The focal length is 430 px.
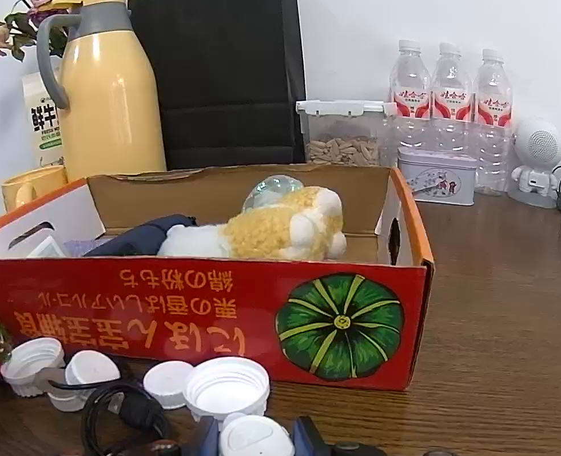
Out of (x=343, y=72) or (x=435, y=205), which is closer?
(x=435, y=205)

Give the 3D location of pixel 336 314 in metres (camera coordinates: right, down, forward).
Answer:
(0.026, 0.039, 0.191)

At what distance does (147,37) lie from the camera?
0.603 meters

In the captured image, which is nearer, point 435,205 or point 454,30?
point 435,205

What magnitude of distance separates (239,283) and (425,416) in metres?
0.112

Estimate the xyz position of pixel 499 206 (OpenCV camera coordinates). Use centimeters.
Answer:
(30.9, -4.5, 55.2)

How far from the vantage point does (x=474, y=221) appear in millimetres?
481

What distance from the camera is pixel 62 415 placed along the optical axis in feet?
0.620

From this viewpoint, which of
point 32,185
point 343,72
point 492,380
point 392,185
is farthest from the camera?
point 343,72

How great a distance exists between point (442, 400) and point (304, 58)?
0.593 m

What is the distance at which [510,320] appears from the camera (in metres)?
0.268

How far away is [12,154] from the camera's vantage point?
0.851 meters

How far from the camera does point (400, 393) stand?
0.202 meters

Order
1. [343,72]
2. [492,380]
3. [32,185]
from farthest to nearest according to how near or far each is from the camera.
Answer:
[343,72]
[32,185]
[492,380]

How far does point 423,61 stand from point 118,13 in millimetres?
444

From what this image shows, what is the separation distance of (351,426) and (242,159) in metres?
0.483

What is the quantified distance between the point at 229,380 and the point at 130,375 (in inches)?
2.39

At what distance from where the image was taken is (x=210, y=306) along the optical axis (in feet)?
0.660

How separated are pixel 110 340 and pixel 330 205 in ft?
0.530

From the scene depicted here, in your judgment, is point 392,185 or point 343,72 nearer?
point 392,185

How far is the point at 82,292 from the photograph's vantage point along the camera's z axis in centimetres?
21.2

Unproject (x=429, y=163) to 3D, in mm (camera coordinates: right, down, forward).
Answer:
(193, -91, 535)

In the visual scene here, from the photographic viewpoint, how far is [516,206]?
0.561m
